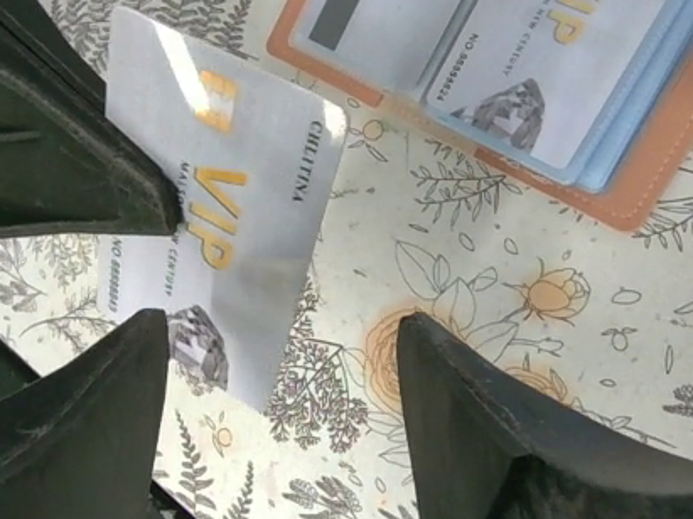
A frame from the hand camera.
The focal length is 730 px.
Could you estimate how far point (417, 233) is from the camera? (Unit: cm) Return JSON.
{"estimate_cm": 27}

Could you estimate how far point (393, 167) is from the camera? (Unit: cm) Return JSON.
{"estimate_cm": 28}

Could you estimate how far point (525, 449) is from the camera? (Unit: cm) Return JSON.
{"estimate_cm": 8}

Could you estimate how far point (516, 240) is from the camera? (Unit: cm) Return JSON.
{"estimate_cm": 25}

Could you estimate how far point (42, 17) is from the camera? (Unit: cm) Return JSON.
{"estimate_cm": 16}

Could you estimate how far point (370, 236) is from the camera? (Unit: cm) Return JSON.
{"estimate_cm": 28}

